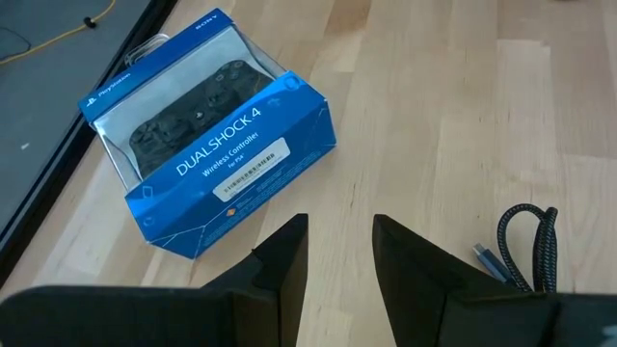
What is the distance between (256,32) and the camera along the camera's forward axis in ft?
1.313

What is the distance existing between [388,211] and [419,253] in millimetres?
196

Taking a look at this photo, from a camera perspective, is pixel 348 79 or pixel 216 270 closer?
pixel 216 270

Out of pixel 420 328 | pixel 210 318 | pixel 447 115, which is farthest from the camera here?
pixel 447 115

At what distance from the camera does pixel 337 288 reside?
246 millimetres

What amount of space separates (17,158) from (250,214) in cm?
196.3

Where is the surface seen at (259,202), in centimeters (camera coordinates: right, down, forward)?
(-4.7, 2.4, 28.6)

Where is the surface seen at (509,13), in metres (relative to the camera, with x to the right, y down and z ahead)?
(0.217, -0.179, 0.339)

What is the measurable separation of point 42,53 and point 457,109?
2.660m

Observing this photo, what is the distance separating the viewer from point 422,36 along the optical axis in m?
0.348

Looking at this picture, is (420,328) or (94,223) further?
(94,223)

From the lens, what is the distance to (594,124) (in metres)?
0.267

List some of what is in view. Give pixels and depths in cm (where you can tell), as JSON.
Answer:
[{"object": "box", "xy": [207, 136], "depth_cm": 24.9}, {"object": "braided black cable", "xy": [546, 253]}]

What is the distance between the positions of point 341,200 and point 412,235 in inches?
7.52

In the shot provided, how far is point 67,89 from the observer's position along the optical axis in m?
1.797

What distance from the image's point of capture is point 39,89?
184.5 cm

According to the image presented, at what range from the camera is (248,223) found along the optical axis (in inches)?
11.21

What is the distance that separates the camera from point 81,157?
355 millimetres
